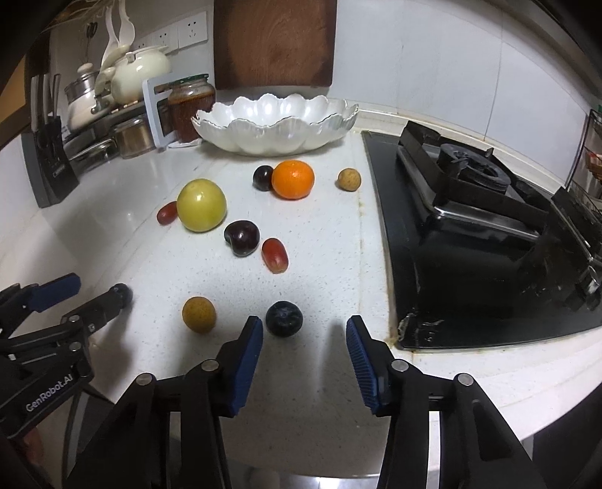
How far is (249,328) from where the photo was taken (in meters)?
0.100

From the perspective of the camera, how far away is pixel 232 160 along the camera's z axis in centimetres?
31.8

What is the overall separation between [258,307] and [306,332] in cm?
3.6

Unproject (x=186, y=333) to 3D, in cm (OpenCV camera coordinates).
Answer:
(-7.8, 5.0, 13.6)

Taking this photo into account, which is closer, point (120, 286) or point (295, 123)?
point (120, 286)

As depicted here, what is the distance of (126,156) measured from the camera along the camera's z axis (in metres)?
0.391

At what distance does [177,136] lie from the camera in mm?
391

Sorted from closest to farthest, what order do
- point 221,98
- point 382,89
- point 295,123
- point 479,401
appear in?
point 479,401
point 295,123
point 382,89
point 221,98

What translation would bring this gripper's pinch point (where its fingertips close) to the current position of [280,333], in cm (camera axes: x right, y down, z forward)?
(-1.5, 0.8, 0.4)

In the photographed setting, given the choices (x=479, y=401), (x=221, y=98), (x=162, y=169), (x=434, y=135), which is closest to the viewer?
(x=479, y=401)

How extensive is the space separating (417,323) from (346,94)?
1.632 feet

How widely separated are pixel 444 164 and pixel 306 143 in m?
0.192

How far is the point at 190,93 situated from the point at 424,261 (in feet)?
1.537

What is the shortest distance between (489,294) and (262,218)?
0.719 feet

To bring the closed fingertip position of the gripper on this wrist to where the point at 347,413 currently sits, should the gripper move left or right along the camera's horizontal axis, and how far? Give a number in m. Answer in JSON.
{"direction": "right", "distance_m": 0.023}

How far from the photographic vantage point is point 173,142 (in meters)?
0.408

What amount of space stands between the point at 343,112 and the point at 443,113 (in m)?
0.264

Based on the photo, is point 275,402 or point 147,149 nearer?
point 275,402

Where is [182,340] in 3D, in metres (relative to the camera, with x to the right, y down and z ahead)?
(-0.080, 0.054, 0.132)

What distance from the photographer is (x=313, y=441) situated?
0.094m

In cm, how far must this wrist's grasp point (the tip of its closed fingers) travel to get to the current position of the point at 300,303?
2.6

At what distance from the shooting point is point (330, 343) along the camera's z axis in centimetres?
13.5

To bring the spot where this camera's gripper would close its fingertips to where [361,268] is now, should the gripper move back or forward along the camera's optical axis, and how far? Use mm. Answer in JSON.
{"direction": "forward", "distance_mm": 46}

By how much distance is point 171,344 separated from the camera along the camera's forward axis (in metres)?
0.129

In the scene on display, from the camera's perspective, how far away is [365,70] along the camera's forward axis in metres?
0.364

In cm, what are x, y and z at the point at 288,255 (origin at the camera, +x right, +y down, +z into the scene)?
(-1.2, -0.3, 18.5)

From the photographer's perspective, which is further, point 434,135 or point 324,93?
point 324,93
